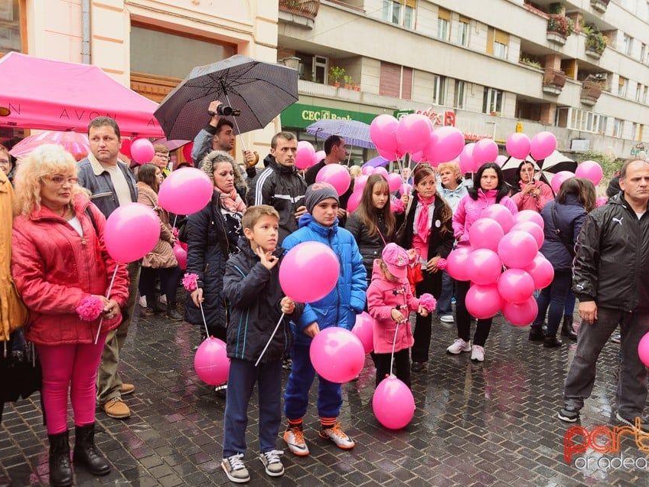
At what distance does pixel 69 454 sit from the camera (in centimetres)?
324

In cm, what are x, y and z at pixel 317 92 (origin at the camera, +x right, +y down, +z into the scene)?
(-25, -523, 1839)

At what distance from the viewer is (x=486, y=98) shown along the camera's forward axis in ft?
85.9

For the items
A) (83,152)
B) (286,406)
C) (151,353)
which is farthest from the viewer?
(83,152)

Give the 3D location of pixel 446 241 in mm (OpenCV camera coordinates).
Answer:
(1267, -20, 5513)

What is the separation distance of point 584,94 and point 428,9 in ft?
51.9

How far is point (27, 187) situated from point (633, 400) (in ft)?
15.4

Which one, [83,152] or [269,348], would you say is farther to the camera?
[83,152]

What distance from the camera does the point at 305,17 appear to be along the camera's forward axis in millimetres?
17734

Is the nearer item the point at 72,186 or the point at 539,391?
the point at 72,186

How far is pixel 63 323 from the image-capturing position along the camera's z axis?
3.06 m

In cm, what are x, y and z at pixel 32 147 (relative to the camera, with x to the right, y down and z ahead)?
(-403, -132, 732)

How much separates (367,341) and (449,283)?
11.0ft

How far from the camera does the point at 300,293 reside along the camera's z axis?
10.2ft

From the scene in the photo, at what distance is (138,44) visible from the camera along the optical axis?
1122 centimetres

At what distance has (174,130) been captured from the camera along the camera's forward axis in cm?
533

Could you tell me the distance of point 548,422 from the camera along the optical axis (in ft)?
14.4

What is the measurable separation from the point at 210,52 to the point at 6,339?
418 inches

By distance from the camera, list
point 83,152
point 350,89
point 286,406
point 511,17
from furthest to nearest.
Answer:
point 511,17 → point 350,89 → point 83,152 → point 286,406

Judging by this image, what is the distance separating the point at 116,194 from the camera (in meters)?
4.07

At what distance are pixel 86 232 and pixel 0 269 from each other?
508 mm

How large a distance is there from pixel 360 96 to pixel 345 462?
58.1ft

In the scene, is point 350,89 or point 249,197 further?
point 350,89
